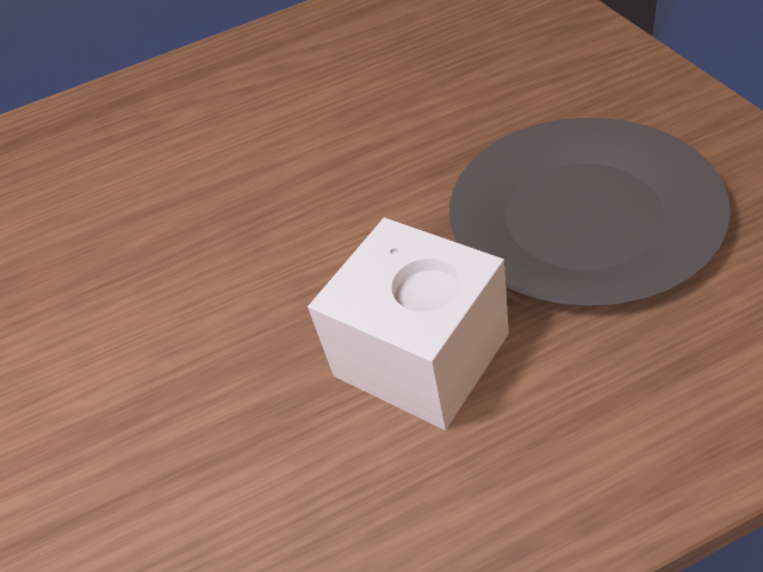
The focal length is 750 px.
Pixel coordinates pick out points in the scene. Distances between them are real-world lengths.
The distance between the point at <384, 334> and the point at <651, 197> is 28 centimeters.
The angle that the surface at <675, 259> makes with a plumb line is 74°.
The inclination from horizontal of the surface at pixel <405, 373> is 90°.
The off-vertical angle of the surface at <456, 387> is 0°.
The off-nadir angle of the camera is 42°.
